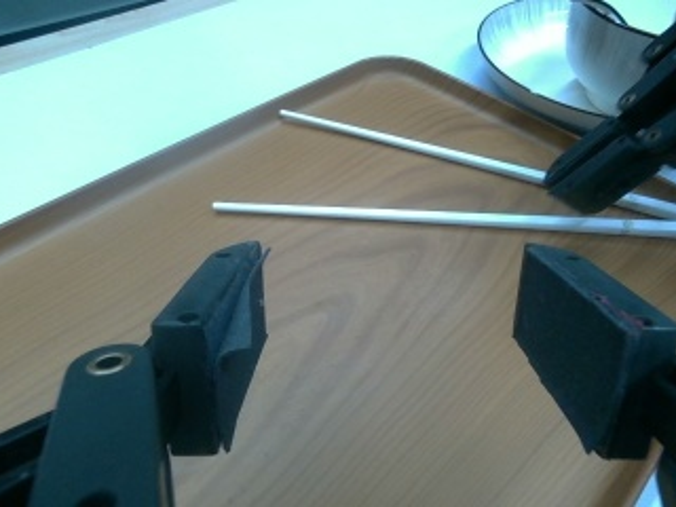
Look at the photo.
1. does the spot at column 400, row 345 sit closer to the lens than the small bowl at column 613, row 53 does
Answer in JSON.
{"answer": true}
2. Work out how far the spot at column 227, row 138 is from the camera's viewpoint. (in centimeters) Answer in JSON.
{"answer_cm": 28.0}
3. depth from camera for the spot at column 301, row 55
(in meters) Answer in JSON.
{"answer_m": 0.360}
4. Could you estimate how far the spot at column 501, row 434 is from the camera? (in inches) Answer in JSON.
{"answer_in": 6.7}
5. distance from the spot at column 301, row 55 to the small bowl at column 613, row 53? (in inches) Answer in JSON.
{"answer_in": 8.5}
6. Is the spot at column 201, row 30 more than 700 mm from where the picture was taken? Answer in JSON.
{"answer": false}
